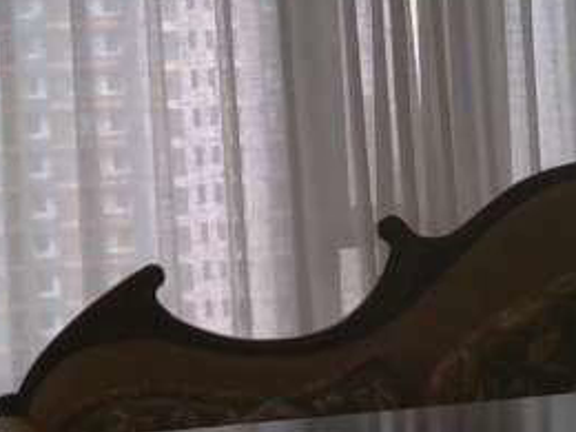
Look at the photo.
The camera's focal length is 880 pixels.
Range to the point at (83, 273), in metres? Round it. 2.46
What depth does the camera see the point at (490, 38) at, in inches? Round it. 105
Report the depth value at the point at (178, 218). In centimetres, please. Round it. 250
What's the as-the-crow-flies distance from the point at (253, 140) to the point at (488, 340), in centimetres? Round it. 103
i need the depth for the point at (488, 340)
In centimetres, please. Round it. 176
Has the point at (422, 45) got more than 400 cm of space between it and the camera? No.
